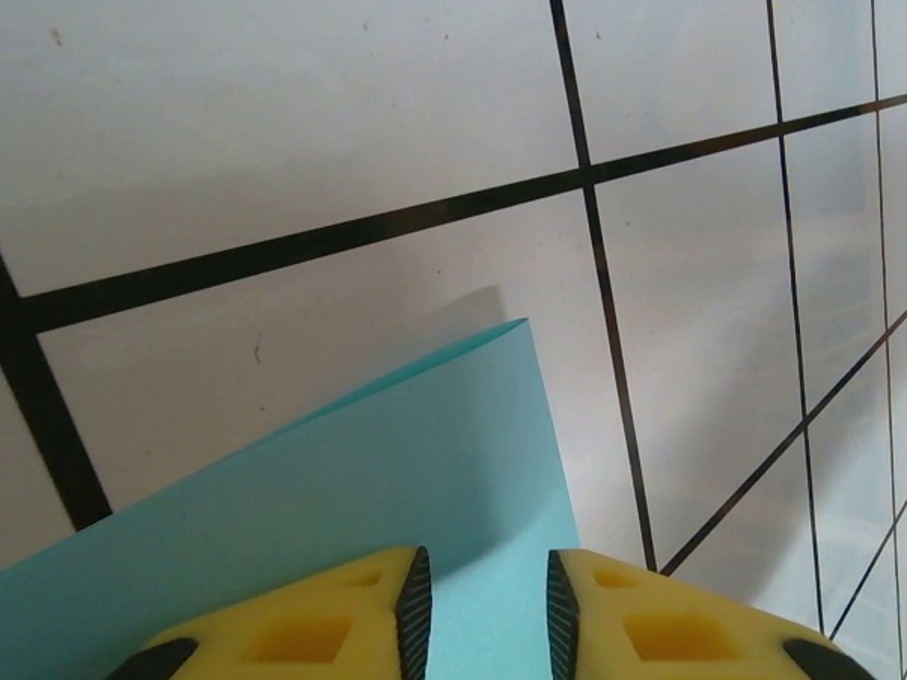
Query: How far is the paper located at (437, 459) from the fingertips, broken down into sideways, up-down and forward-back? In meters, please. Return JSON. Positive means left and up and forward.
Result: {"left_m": 0.008, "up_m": 0.012, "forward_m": 0.014}
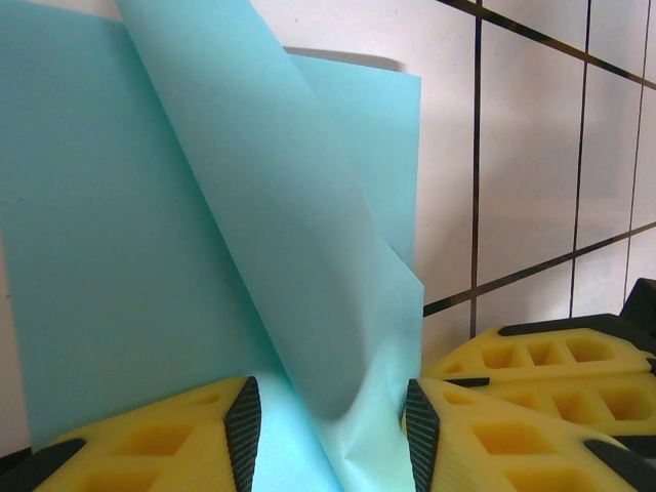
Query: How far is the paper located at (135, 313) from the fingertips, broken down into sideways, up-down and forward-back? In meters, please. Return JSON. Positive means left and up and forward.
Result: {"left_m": 0.038, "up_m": 0.027, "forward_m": -0.005}
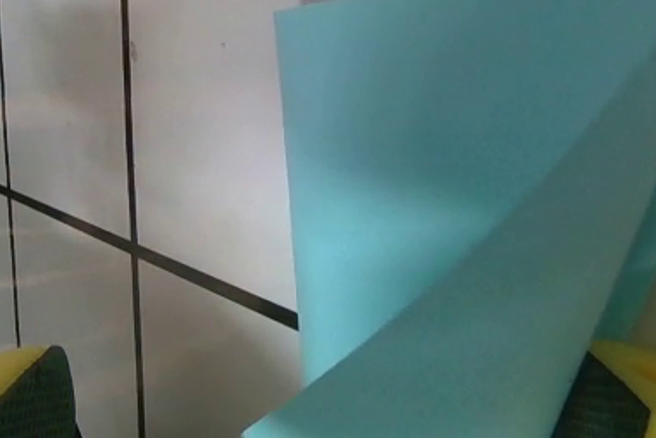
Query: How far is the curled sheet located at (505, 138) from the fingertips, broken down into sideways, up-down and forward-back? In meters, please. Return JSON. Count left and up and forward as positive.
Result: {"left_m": -0.027, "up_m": 0.029, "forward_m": 0.016}
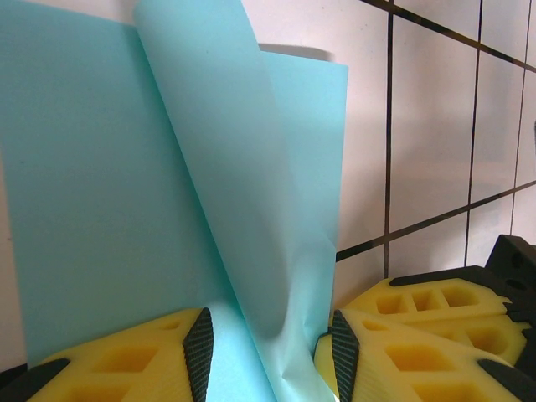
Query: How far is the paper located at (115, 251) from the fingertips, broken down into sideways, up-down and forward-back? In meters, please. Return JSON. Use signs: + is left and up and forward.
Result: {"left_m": 0.037, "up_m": 0.027, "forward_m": -0.004}
